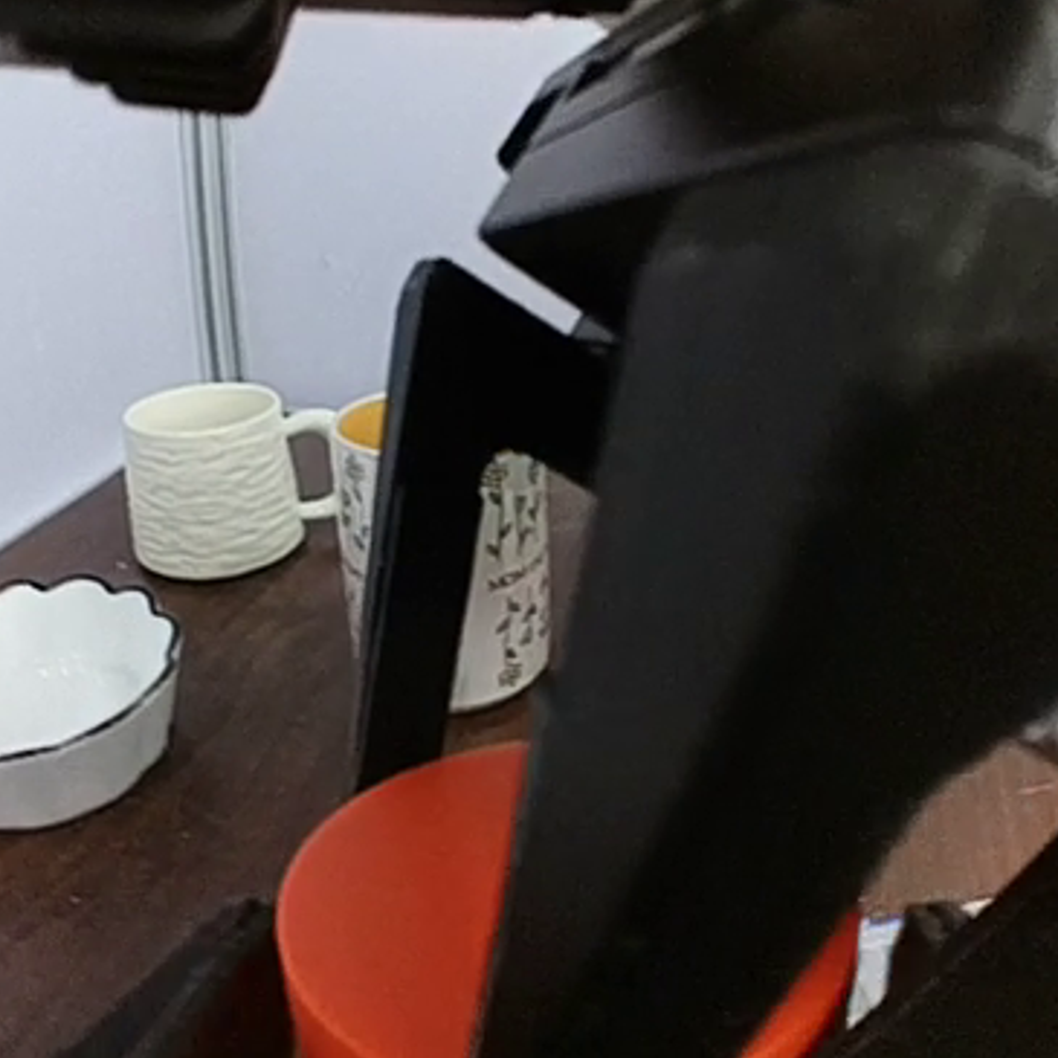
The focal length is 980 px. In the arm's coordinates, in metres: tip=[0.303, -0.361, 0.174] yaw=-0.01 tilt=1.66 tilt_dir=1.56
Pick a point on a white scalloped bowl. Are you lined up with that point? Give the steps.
White scalloped bowl: at (18, 714)
Where the gripper would land if it went straight down: (593, 961)
Offset right in the picture: about -0.253 m
Offset up in the picture: about 0.234 m
Picture right, in the arm's axes = (cos(yaw), sin(yaw)) = (cos(-0.01), sin(-0.01)) = (1.000, -0.010)
Picture up, in the arm's axes = (-sin(yaw), cos(yaw)) = (0.010, 1.000)
Move = offset right * picture right + offset up * picture up = -0.253 * (1.000, -0.010) + 0.234 * (0.010, 1.000) = (-0.251, 0.237) m
Target = tip + move = (0.303, -0.361) + (-0.251, 0.237) = (0.052, -0.124) m
Length of the move = sqrt((-0.251)^2 + 0.237^2) = 0.345 m
Lined up (within 0.02 m)? 0.345 >= 0.02, so no
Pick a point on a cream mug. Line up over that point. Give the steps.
Cream mug: at (213, 491)
Where the gripper would land if it went straight down: (593, 961)
Offset right in the picture: about -0.202 m
Offset up in the picture: about 0.377 m
Picture right, in the arm's axes = (cos(yaw), sin(yaw)) = (cos(-0.01), sin(-0.01)) = (1.000, -0.010)
Picture up, in the arm's axes = (-sin(yaw), cos(yaw)) = (0.010, 1.000)
Move = offset right * picture right + offset up * picture up = -0.202 * (1.000, -0.010) + 0.377 * (0.010, 1.000) = (-0.198, 0.379) m
Target = tip + move = (0.303, -0.361) + (-0.198, 0.379) = (0.105, 0.018) m
Length of the move = sqrt((-0.198)^2 + 0.379^2) = 0.428 m
Already lined up (within 0.02 m)? 0.428 >= 0.02, so no
